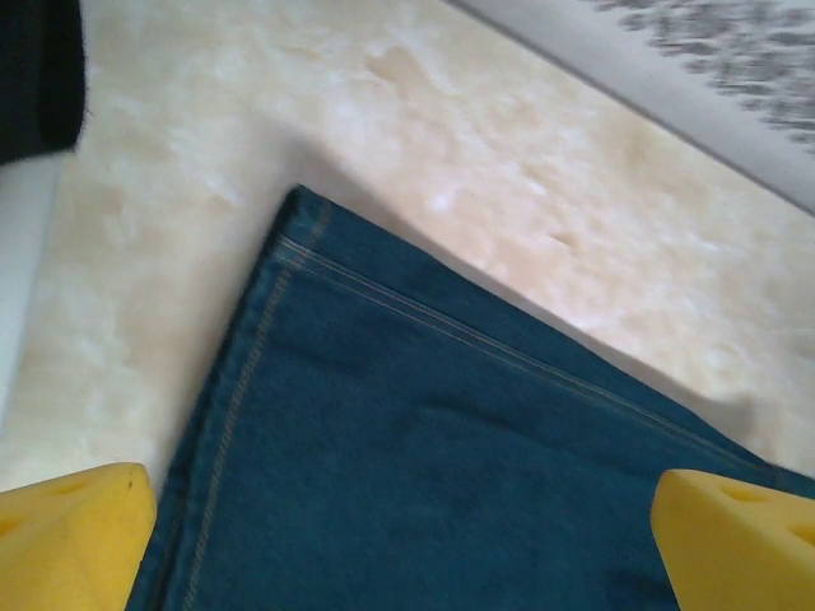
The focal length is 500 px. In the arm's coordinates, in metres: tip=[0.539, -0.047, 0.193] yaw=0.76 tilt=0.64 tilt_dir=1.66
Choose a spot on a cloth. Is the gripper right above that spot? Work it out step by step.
Cloth: pixel (400, 444)
Where the gripper would land: (257, 388)
Error right in the picture ≈ 0.077 m
Error up in the picture ≈ -0.034 m
Picture right, in the arm's axes = (cos(yaw), sin(yaw)) = (cos(0.76), sin(0.76)) = (0.725, 0.689)
Picture up, in the arm's axes = (-sin(yaw), cos(yaw)) = (-0.689, 0.725)
Move = error right × picture right + error up × picture up = 0.077 × (0.725, 0.689) + (-0.034) × (-0.689, 0.725) = (0.079, 0.028) m
Target = tip + move = (0.539, -0.047) + (0.079, 0.028) = (0.618, -0.019) m
Length of the move = √(0.079² + 0.028²) = 0.084 m
Lined up (within 0.02 m)? 0.084 ≥ 0.02, so no
